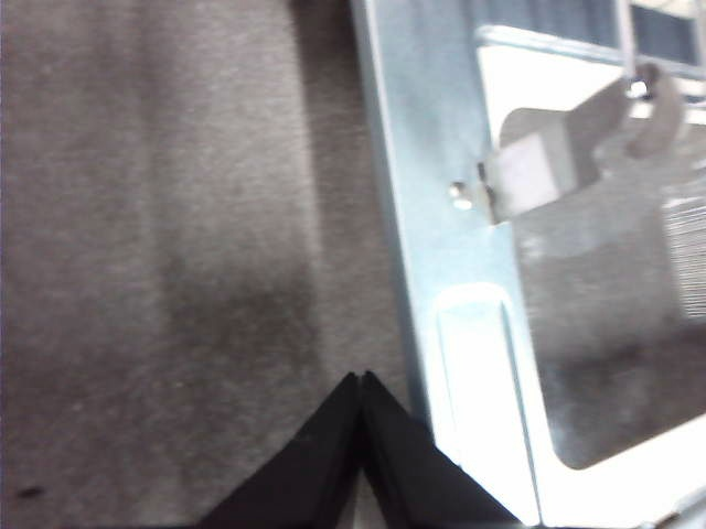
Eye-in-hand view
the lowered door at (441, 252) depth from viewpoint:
11.1 centimeters
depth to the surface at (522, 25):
14.6 centimeters
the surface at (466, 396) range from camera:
10.7 centimeters
